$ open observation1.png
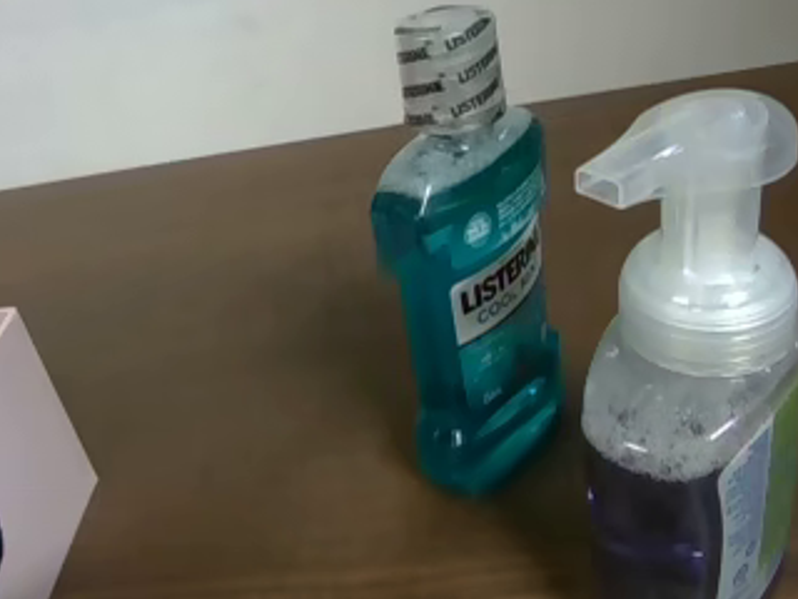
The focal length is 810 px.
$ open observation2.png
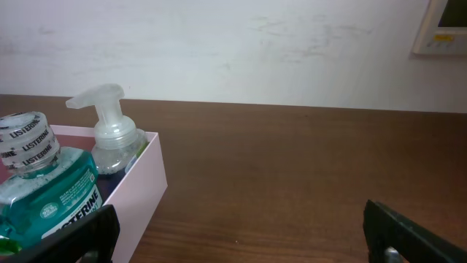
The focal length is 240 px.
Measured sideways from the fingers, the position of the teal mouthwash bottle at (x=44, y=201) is 13.1 cm to the left.
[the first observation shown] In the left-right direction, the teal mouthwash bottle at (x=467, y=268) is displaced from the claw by 2.6 cm to the right.
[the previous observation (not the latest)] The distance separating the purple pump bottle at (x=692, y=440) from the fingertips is 11.9 cm.
